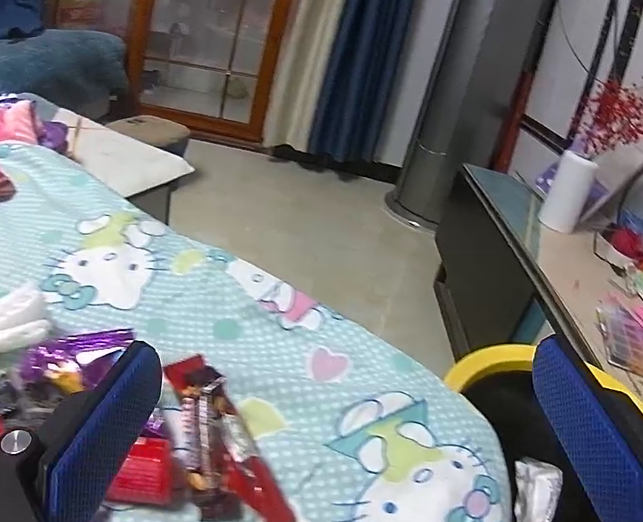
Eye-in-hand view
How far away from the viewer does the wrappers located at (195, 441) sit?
20.8 cm.

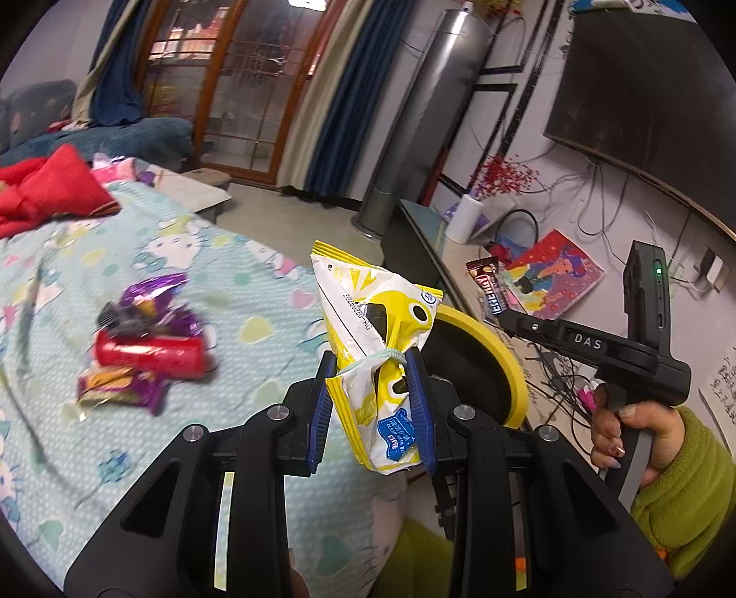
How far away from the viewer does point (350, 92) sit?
158.2 cm.

